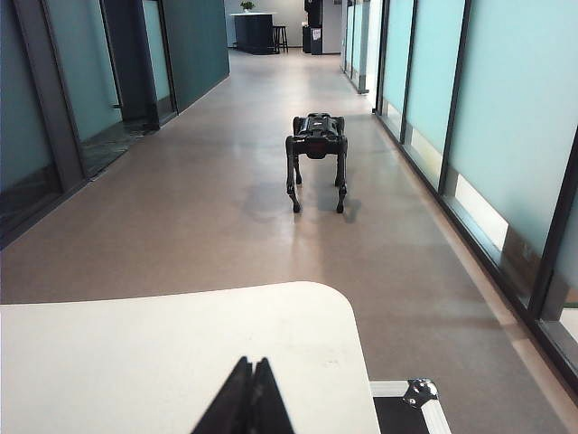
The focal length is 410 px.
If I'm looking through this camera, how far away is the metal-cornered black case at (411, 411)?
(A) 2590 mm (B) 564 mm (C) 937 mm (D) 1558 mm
(B) 564 mm
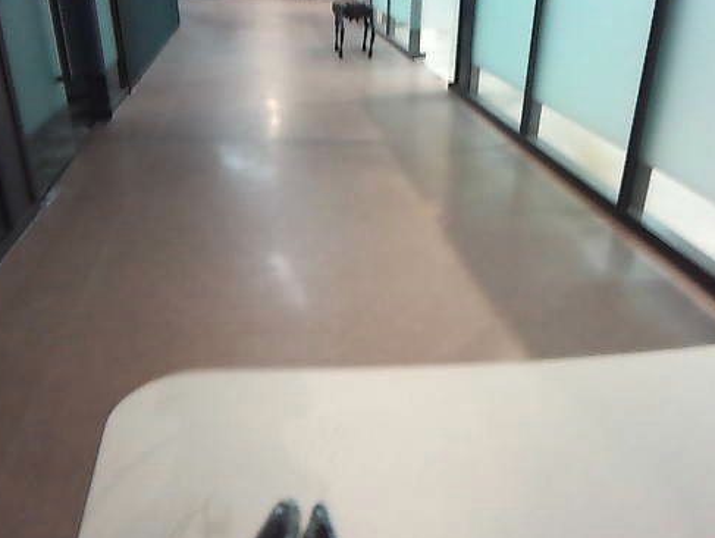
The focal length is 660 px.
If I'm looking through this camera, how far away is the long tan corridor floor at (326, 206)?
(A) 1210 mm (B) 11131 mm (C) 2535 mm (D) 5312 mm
(C) 2535 mm
